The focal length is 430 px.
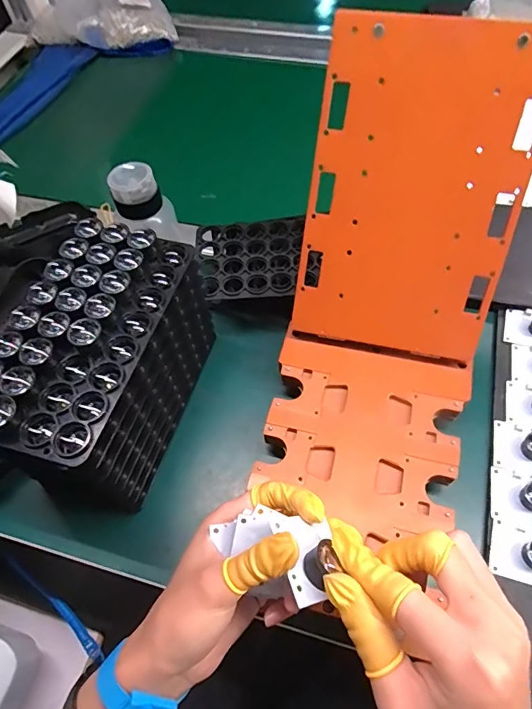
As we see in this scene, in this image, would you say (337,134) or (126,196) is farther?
(126,196)

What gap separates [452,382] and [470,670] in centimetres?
24.8

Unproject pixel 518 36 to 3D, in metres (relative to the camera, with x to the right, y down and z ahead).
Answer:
(0.169, -0.210, 0.307)

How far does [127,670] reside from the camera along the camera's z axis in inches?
9.30

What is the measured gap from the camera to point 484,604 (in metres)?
0.187

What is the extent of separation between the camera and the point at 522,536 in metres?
0.327

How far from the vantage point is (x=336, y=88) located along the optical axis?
0.342 m

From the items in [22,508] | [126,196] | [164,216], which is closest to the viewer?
[22,508]

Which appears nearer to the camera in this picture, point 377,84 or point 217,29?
point 377,84

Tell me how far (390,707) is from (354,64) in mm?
397

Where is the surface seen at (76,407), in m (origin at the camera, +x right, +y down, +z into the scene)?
(-0.124, 0.036, 0.286)

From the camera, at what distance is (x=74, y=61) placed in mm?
772

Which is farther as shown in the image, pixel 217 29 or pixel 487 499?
pixel 217 29

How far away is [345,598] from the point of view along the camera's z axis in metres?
0.202

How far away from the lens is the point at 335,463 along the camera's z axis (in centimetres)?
34.5

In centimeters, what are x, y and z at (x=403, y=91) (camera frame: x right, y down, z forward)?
(10.0, -18.7, 33.0)

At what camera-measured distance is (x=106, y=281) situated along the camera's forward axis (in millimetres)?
328

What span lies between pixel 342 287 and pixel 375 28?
0.588 ft

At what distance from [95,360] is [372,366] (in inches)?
9.14

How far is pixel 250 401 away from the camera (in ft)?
1.374

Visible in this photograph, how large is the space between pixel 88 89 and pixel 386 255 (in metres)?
0.643

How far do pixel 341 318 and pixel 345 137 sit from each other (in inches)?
5.54

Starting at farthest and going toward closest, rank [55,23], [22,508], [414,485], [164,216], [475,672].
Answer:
[55,23] → [164,216] → [22,508] → [414,485] → [475,672]
